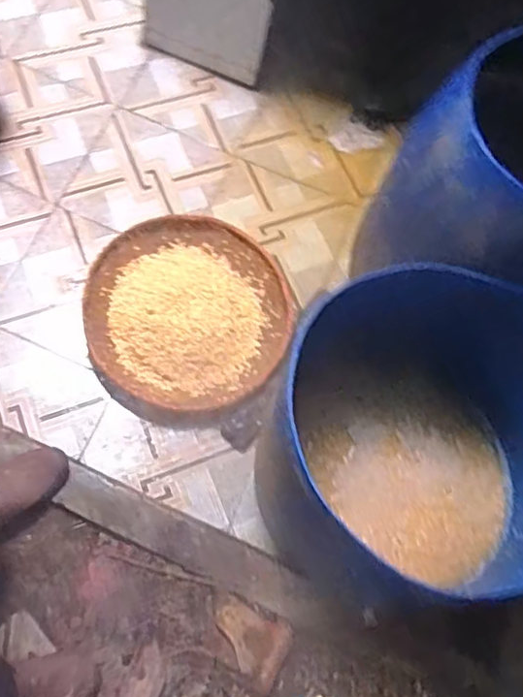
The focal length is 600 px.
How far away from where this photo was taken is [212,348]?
5.074 feet

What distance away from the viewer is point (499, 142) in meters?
1.60

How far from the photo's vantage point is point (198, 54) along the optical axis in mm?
1759

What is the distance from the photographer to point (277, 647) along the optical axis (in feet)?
4.08

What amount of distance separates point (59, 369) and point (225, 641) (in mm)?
750

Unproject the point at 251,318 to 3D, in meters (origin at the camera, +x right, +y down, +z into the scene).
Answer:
(-0.039, -0.090, 1.615)

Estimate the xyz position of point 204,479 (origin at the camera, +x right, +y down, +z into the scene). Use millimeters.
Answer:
(-155, 317, 1493)

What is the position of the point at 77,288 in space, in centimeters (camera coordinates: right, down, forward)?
(-51.3, -17.1, 156.4)

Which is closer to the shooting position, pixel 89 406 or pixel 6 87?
pixel 89 406

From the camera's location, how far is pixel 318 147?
73.54 inches

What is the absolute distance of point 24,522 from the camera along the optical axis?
1.26 meters

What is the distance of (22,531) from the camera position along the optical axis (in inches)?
49.66

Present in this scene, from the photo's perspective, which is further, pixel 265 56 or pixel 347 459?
pixel 265 56

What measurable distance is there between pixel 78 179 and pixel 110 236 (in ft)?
0.76

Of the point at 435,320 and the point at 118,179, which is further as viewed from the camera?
the point at 118,179

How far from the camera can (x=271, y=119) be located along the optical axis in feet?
6.23

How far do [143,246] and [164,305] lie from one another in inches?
8.67

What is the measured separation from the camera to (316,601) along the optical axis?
4.266 feet

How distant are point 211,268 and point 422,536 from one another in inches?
33.36

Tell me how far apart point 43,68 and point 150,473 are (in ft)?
4.24

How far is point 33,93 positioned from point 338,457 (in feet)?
4.57
